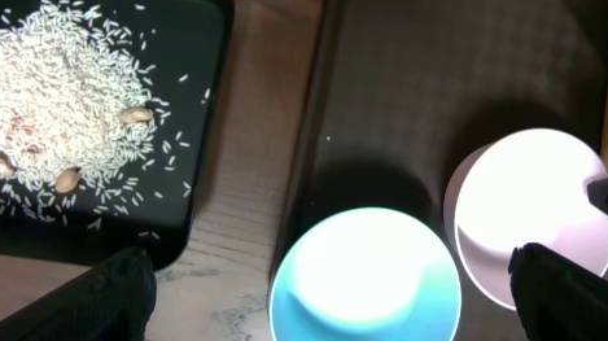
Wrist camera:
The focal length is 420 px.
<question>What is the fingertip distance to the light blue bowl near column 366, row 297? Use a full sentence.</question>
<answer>From the end effector fingertips to the light blue bowl near column 366, row 297 it is 8.8 inches.</answer>
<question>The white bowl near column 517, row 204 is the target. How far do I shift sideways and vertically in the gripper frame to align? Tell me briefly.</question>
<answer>Shift 5.5 inches right and 4.8 inches down.</answer>
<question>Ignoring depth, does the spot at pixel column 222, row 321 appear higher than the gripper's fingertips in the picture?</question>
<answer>No.</answer>
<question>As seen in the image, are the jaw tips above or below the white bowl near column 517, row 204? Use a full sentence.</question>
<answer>In the image, the jaw tips are below the white bowl near column 517, row 204.</answer>
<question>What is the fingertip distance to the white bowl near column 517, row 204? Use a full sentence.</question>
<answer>From the end effector fingertips to the white bowl near column 517, row 204 it is 10.3 inches.</answer>
